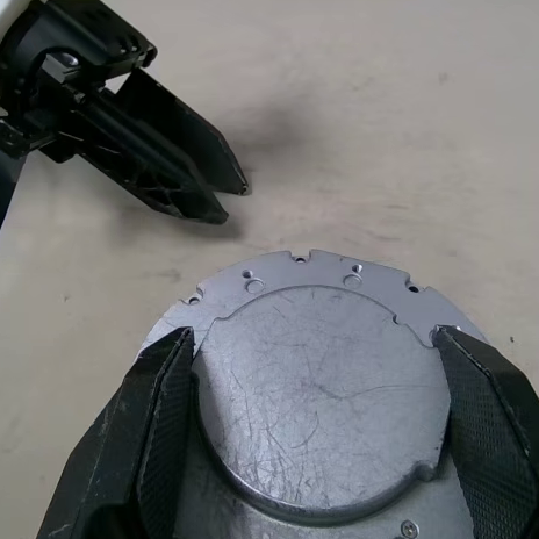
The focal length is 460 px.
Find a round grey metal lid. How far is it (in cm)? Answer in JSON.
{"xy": [323, 394], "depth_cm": 9.5}
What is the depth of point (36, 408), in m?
0.152
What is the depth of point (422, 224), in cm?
18.9
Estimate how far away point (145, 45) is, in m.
0.189
